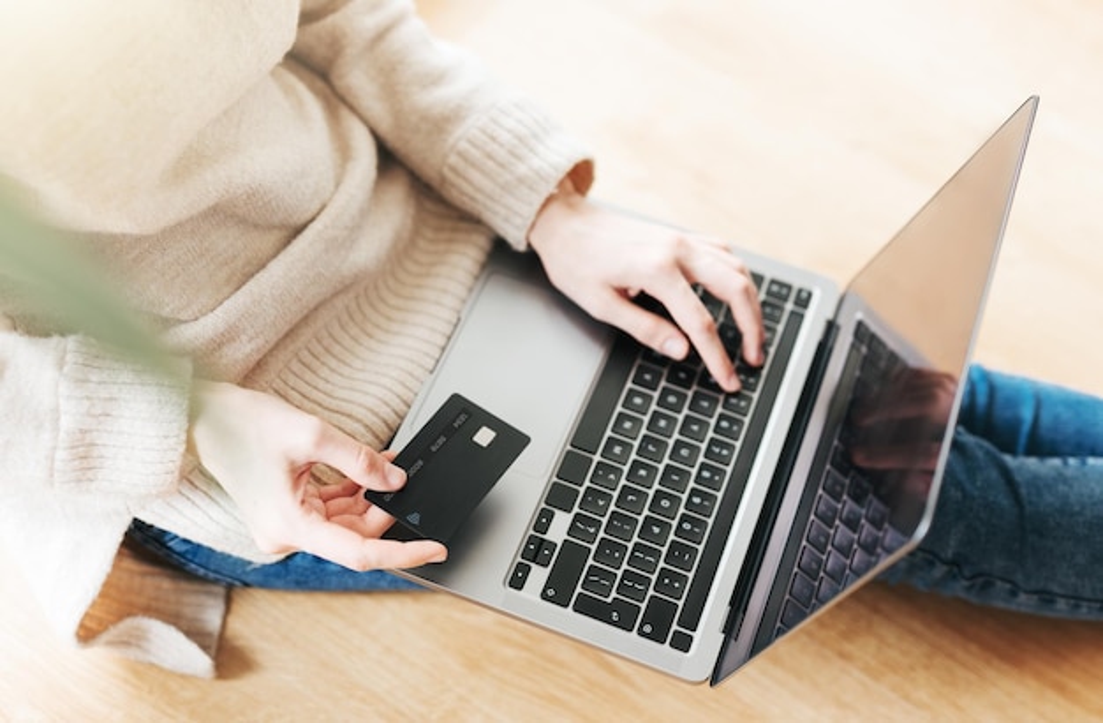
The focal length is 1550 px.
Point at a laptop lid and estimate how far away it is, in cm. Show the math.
Pixel: (929, 351)
Edges: (718, 679), (1035, 97)
Size in the image = sqrt((1035 - 718)^2 + (679 - 97)^2) = 663 px
Actual size ≈ 36.5 cm
Distance = focal length * actual size / size in the image = 1550 * 36.5 / 663 = 85.3 cm
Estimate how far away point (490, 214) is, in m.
0.957
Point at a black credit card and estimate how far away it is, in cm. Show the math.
Pixel: (450, 468)
Edges: (402, 524), (495, 417)
Size in the image = sqrt((495 - 402)^2 + (524 - 417)^2) = 142 px
Actual size ≈ 7.9 cm
Distance = focal length * actual size / size in the image = 1550 * 7.9 / 142 = 86.2 cm
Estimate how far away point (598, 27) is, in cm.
115.6
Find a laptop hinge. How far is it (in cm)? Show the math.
Pixel: (776, 489)
Edges: (712, 683), (832, 323)
Size in the image = sqrt((832 - 712)^2 + (683 - 323)^2) = 379 px
Actual size ≈ 22.2 cm
Distance = focal length * actual size / size in the image = 1550 * 22.2 / 379 = 90.8 cm
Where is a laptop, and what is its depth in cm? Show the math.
Pixel: (705, 462)
Edges: (425, 584), (985, 293)
Size in the image = sqrt((985 - 425)^2 + (584 - 293)^2) = 631 px
Actual size ≈ 36.3 cm
Distance = focal length * actual size / size in the image = 1550 * 36.3 / 631 = 89.2 cm
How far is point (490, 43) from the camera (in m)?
1.148
